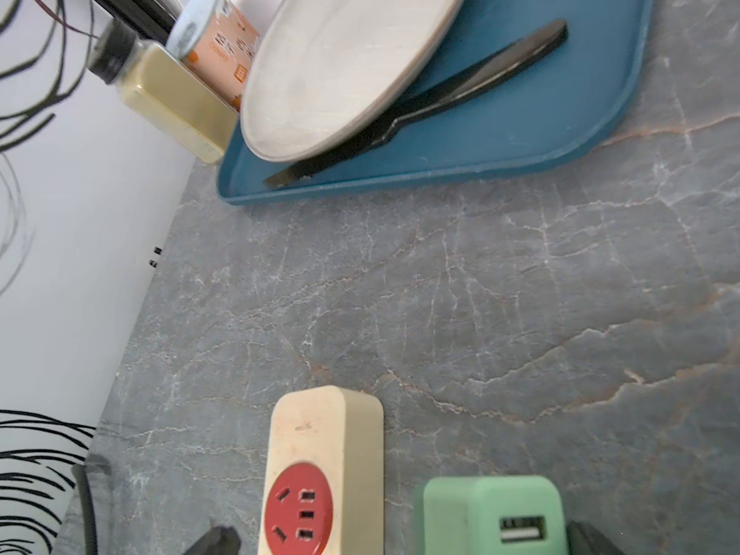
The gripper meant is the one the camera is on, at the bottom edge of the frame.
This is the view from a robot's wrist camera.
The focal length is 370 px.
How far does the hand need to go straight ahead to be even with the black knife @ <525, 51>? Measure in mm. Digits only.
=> 155
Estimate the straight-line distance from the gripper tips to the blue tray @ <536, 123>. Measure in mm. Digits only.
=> 172
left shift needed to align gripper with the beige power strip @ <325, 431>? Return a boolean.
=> true
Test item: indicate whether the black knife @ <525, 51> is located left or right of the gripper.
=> right
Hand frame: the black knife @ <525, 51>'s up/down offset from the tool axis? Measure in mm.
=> 121 up
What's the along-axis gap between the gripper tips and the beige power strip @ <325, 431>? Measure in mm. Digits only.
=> 58
